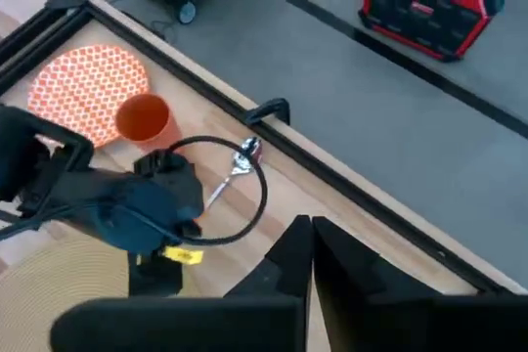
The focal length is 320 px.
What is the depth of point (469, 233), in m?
1.315
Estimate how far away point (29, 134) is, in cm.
24.6
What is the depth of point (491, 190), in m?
1.373
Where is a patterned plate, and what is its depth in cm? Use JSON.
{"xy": [95, 76], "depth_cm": 58.0}
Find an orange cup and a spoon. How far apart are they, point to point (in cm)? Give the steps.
Orange cup: at (147, 126), depth ~ 49.5 cm
Spoon: at (251, 145), depth ~ 52.8 cm
Gap across the image ~ 16.1 cm
Depth gap = 52.8 - 49.5 = 3.3 cm
Total distance = sqrt(gap across the image**2 + depth gap**2) = sqrt(16.1**2 + 3.3**2) = 16.4 cm
